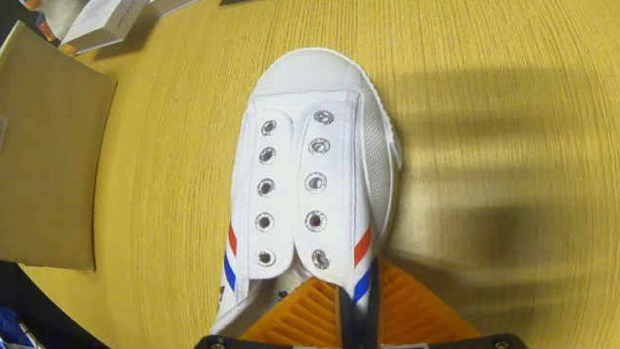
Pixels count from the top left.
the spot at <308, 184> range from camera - 13.8 cm
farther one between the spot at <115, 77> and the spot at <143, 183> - The spot at <115, 77>
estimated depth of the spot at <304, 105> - 15.0 cm
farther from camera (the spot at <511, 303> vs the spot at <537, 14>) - The spot at <537, 14>
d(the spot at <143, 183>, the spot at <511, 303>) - 31.8 cm
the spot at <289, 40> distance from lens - 25.1 cm
